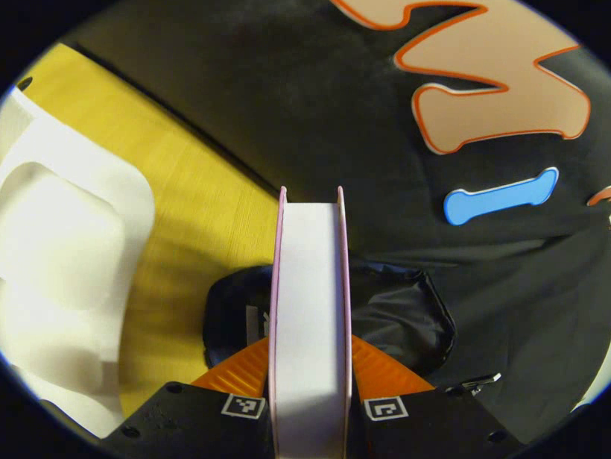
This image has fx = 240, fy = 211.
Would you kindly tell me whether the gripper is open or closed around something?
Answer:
The gripper is closed on a white object with pink edges.
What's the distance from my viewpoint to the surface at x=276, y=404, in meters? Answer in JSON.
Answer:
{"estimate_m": 0.08}
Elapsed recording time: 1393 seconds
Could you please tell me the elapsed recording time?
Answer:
1393 seconds
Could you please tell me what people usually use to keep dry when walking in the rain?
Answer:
An umbrella or raincoat
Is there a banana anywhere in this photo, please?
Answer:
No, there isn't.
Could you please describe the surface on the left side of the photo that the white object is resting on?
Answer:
It is a yellow surface that looks like a wooden tabletop.
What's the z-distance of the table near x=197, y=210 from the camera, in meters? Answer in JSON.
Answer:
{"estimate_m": 0.35}
